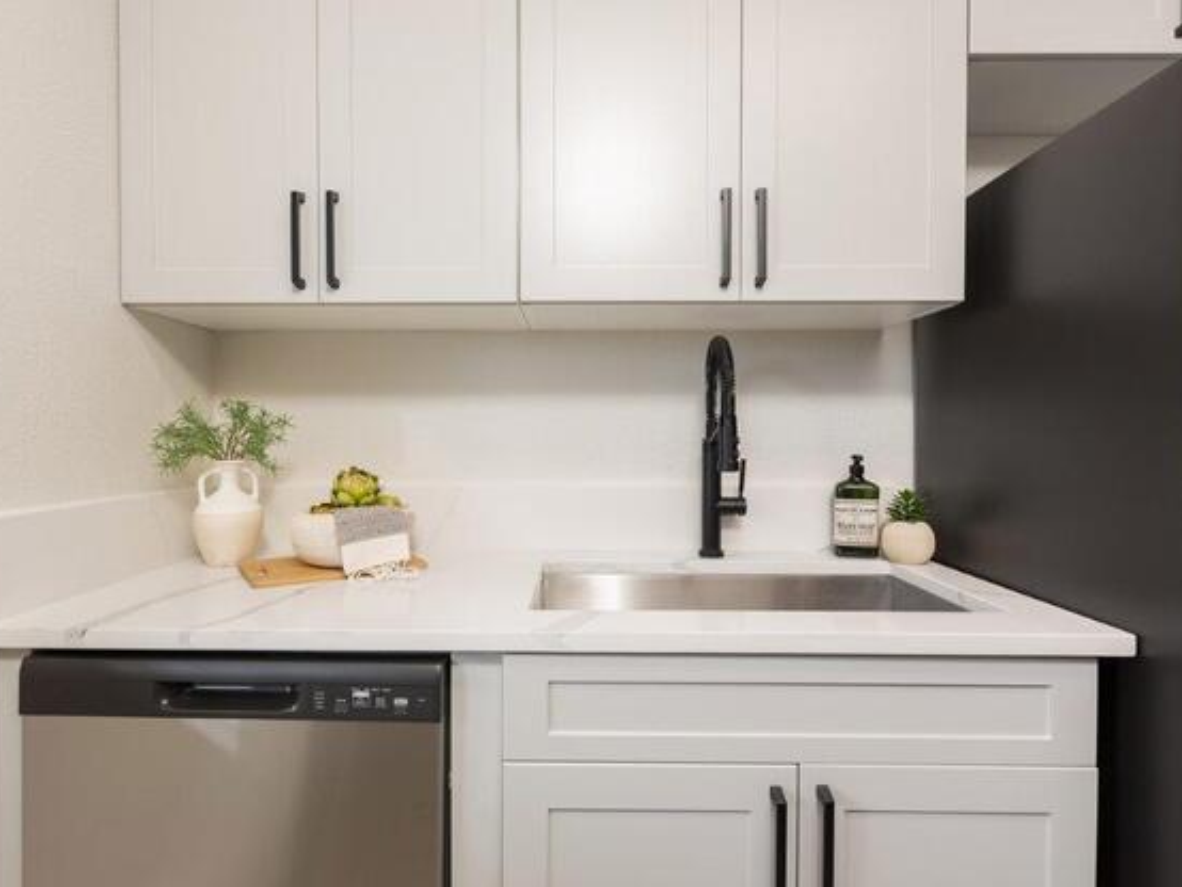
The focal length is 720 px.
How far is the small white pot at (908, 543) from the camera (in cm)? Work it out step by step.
Edges: (880, 543), (936, 543)
Real size ≈ 11.8 cm
Apparent size = 936 - 880 = 56 px
Depth = focal length × real size / apparent size = 720 × 11.8 / 56 = 151.7 cm
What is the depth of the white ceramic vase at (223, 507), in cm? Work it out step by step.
Edges: (227, 461), (227, 567)
Real size ≈ 21.5 cm
Apparent size = 567 - 461 = 106 px
Depth = focal length × real size / apparent size = 720 × 21.5 / 106 = 146.0 cm
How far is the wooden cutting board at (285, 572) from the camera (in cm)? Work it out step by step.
Edges: (240, 574), (342, 570)
Real size ≈ 19.5 cm
Apparent size = √((342 - 240)² + (574 - 570)²) = 102 px
Depth = focal length × real size / apparent size = 720 × 19.5 / 102 = 137.6 cm
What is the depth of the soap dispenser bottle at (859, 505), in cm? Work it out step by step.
Edges: (856, 454), (856, 556)
Real size ≈ 22.6 cm
Apparent size = 556 - 454 = 102 px
Depth = focal length × real size / apparent size = 720 × 22.6 / 102 = 159.5 cm
